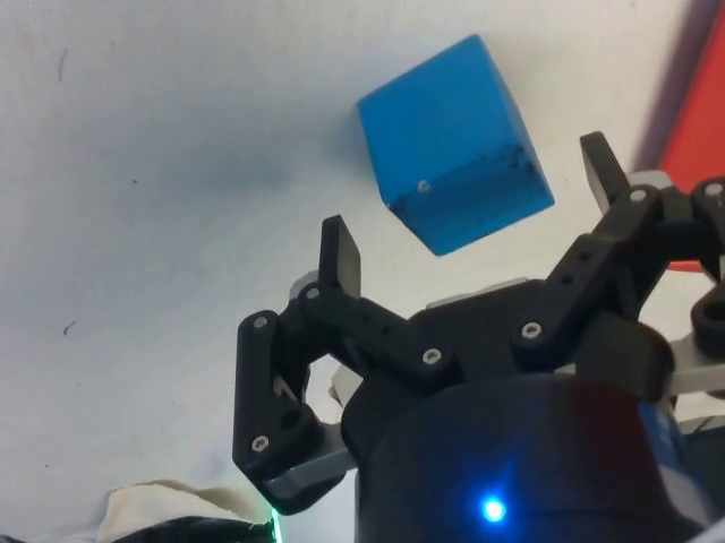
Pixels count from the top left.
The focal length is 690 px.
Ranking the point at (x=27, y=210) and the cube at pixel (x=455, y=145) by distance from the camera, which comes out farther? The point at (x=27, y=210).
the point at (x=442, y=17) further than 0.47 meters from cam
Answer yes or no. No.
